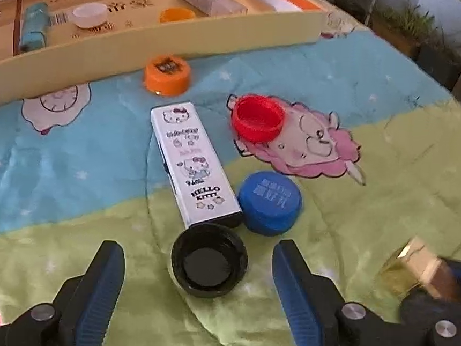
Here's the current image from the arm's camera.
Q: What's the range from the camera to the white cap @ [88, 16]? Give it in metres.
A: About 0.253 metres
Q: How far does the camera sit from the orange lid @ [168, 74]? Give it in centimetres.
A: About 20.2 centimetres
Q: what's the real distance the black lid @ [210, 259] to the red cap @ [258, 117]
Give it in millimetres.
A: About 97 millimetres
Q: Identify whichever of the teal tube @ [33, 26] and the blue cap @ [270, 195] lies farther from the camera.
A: The teal tube
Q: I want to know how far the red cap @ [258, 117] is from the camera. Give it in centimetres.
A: About 19.4 centimetres
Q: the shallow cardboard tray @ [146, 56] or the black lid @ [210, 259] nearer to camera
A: The black lid
